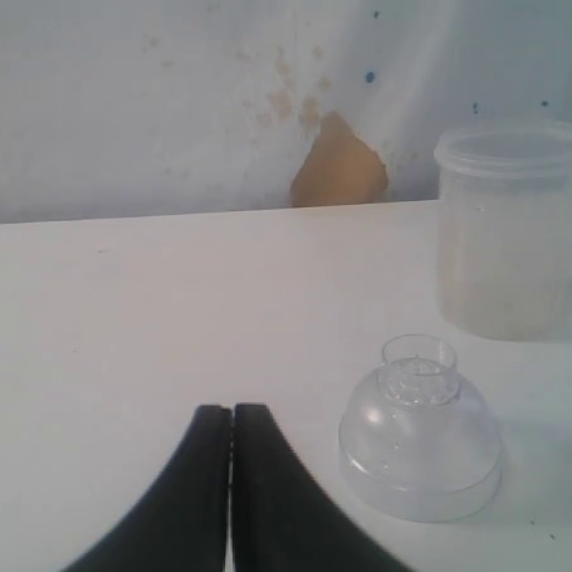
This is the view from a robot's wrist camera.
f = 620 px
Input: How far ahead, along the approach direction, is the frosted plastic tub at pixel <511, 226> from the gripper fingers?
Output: 301 mm or so.
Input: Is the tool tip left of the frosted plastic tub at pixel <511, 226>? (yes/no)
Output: yes
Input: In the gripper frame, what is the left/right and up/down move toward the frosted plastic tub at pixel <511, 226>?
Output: Shift 192 mm to the right and 45 mm down.
